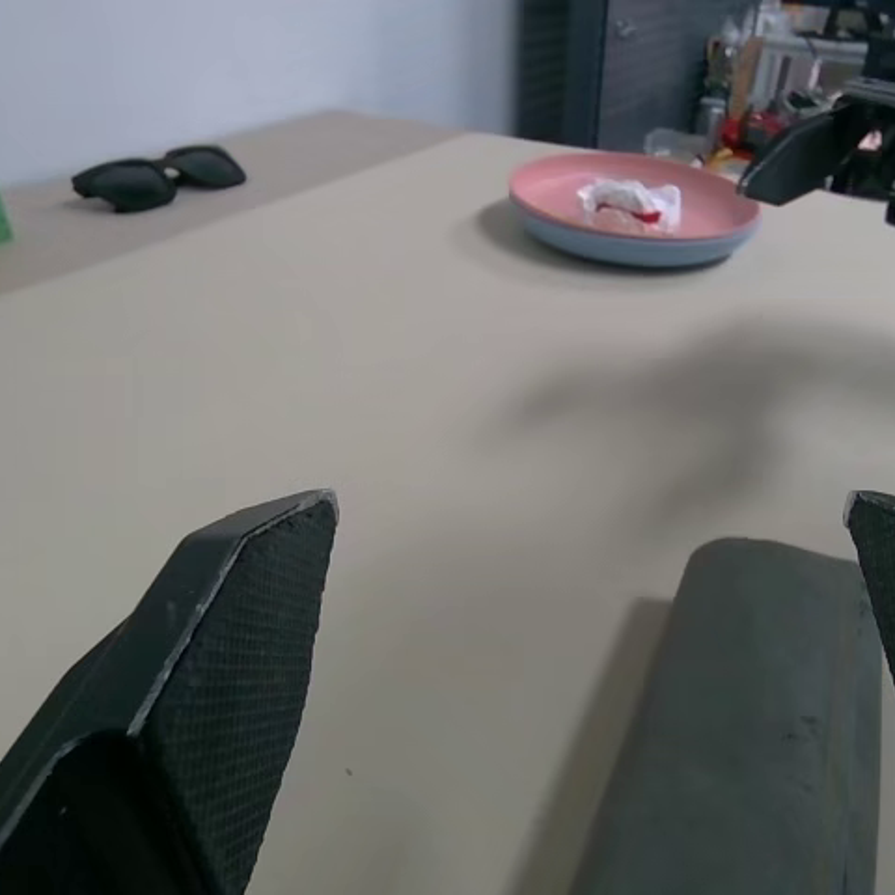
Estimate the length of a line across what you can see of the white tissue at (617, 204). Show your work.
Real span: about 7.6 cm
Edge pixels: (581, 202), (680, 209)
Span in the image = sqrt((680 - 581)^2 + (209 - 202)^2) = 99 px
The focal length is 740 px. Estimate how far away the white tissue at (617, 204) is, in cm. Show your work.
Distance = focal length * real span / span in the image = 740 * 7.6 / 99 = 56.8 cm
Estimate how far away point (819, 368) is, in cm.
39.3
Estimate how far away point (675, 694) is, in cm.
18.3
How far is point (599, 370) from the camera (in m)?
0.382
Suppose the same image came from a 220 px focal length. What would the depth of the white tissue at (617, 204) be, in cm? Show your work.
Distance = focal length * real span / span in the image = 220 * 7.6 / 99 = 16.9 cm
